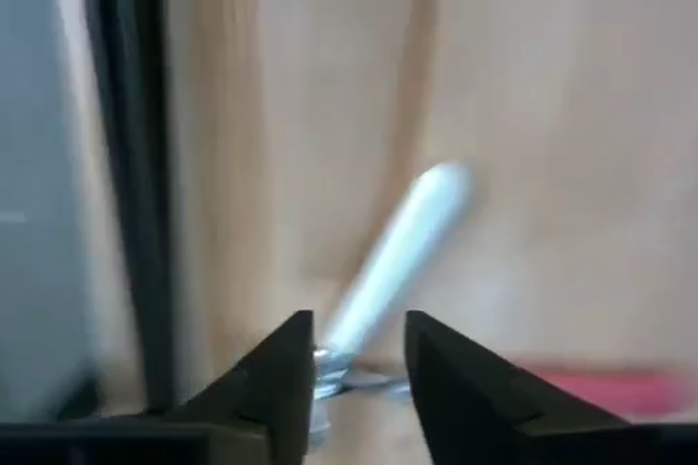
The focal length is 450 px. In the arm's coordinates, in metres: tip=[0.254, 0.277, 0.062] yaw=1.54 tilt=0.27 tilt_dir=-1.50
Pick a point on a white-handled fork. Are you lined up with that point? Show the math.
White-handled fork: at (404, 243)
Where the gripper would land: (395, 249)
Gap right in the picture ≈ 0.003 m
Gap up in the picture ≈ 0.002 m
Picture right, in the arm's axes = (cos(yaw), sin(yaw)) = (cos(1.54), sin(1.54)) = (0.031, 1.000)
Picture up, in the arm's axes = (-sin(yaw), cos(yaw)) = (-1.000, 0.031)
Move = gap right * picture right + gap up * picture up = 0.003 * (0.031, 1.000) + 0.002 * (-1.000, 0.031) = (-0.002, 0.003) m
Goal = tip + move = (0.254, 0.277) + (-0.002, 0.003) = (0.252, 0.280) m
Length of the move = sqrt((-0.002)^2 + 0.003^2) = 0.004 m
Lined up (within 0.02 m)? 0.004 < 0.02, so yes
